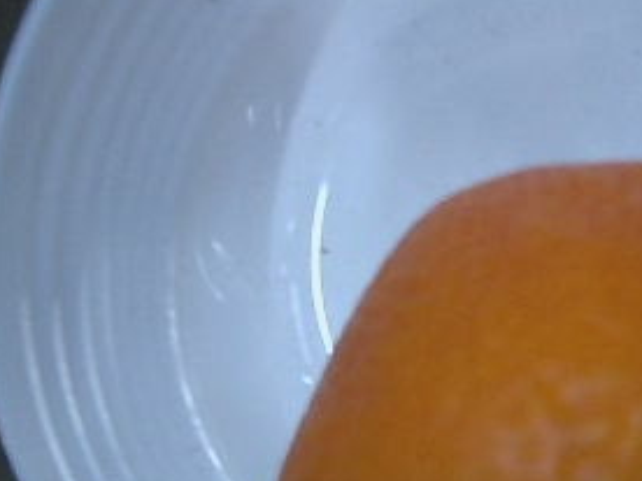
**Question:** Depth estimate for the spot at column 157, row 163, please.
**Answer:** Close to 0.180 meters.

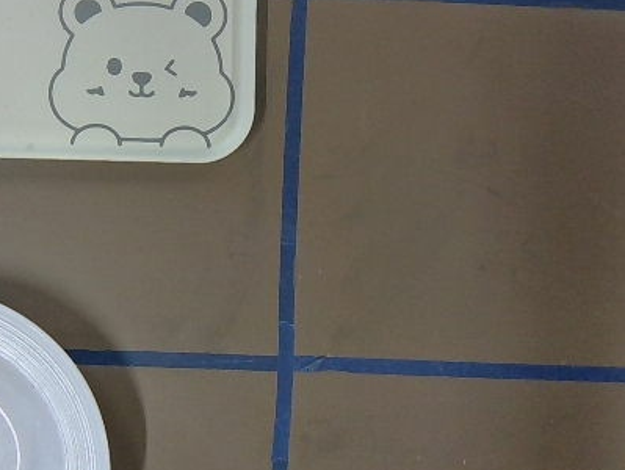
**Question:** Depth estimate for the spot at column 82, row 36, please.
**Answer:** Close to 0.450 meters.

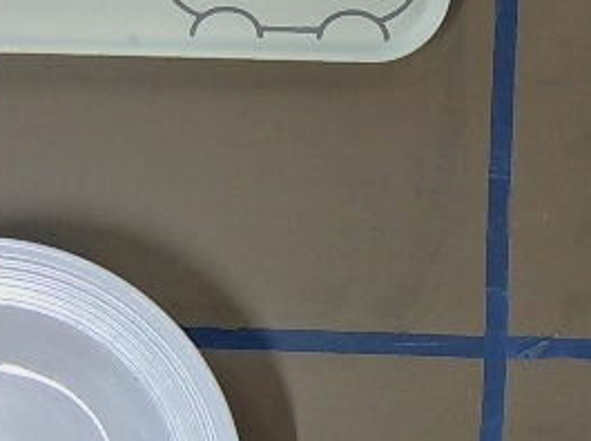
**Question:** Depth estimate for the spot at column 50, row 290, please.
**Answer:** Close to 0.455 meters.

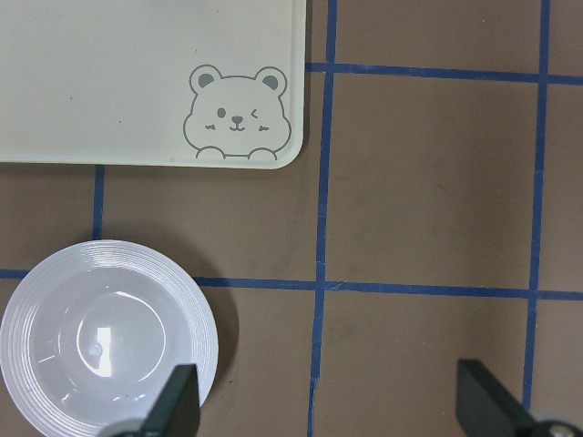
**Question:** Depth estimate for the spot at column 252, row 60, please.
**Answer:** Close to 0.461 meters.

